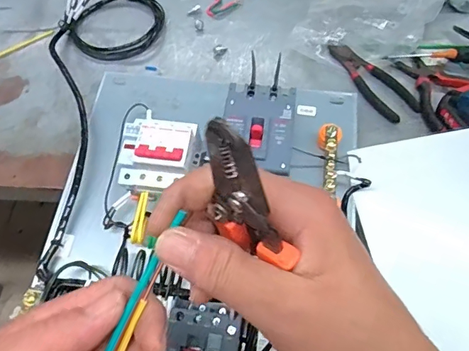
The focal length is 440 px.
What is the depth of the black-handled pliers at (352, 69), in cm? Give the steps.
Edges: (327, 45), (400, 118)
Physical size across the view ≈ 14.0 cm
Size in pixels = √((400 − 327)² + (118 − 45)²) = 103 px
Distance = focal length × physical size ÷ size in pixels = 440 × 14.0 ÷ 103 = 59.8 cm
